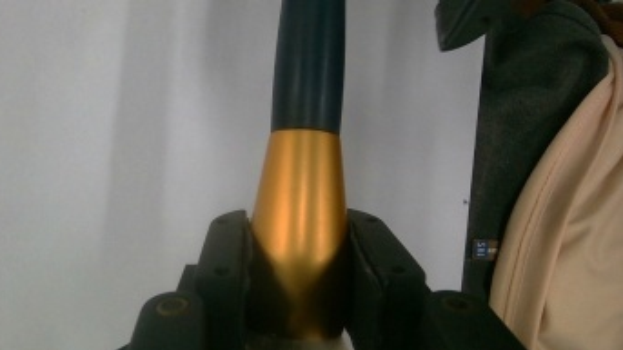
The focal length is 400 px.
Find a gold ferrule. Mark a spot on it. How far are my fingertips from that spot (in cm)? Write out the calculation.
Where the fingertips would meet: at (290, 243), depth ≈ 11.4 cm
Gold ferrule: at (296, 296), depth ≈ 7.3 cm
Ahead = object depth − fingertip depth = 7.3 − 11.4 = -4.1 cm
Right of the fingertips ≈ -0.2 cm
Down from the fingertips ≈ 0.7 cm
Straight-line distance = √(ahead² + right² + down²) = √((-4.1)² + (-0.2)² + 0.7²) = 4.2 cm
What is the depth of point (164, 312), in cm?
6.5
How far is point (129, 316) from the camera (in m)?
0.150
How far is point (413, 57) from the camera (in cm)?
18.4
